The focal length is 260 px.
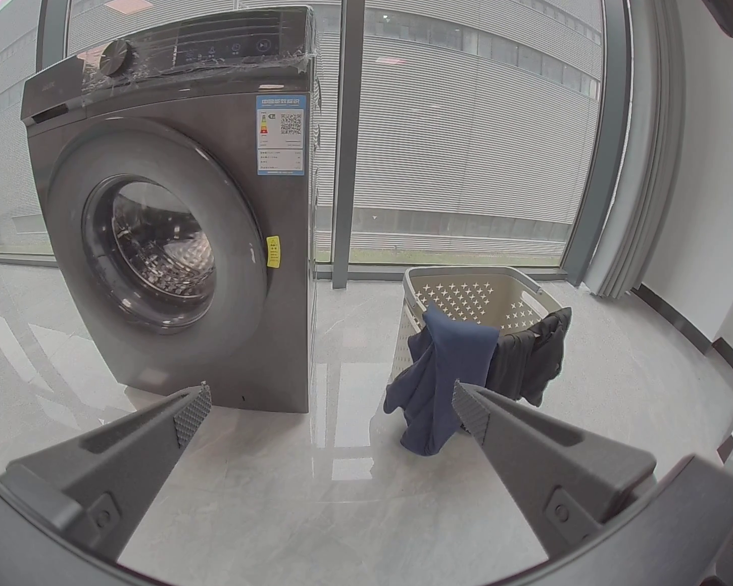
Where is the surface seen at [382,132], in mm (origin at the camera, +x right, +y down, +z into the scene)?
(82, -663, 982)

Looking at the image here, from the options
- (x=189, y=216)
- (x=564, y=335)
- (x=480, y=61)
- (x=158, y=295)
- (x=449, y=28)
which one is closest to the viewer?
(x=189, y=216)

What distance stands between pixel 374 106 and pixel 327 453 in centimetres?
119.6

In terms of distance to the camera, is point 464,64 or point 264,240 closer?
point 264,240

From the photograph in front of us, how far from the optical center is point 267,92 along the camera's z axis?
0.258 m

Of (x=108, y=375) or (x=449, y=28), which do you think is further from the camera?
(x=449, y=28)

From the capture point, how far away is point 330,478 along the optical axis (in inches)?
21.00

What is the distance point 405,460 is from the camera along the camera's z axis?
0.591 metres

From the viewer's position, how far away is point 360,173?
1.069 metres

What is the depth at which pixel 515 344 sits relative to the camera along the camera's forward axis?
0.510 meters

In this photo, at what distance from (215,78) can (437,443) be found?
30.08 inches

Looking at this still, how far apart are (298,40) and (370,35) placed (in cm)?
87.6

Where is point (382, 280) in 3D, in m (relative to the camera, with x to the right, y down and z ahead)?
(0.076, -0.061, 1.285)

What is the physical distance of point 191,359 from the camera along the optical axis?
46.1cm

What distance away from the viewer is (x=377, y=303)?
1.135 meters

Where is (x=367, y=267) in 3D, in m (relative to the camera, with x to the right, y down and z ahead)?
(0.003, -0.123, 1.285)

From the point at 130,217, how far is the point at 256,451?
0.591 m

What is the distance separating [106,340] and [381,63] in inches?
51.90

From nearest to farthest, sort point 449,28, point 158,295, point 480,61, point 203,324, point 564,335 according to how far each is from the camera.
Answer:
point 203,324
point 158,295
point 564,335
point 449,28
point 480,61

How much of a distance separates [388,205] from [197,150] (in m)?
0.997

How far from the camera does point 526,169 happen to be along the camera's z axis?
1.165m

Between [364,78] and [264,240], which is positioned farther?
[364,78]

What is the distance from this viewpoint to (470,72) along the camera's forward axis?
2.873 feet
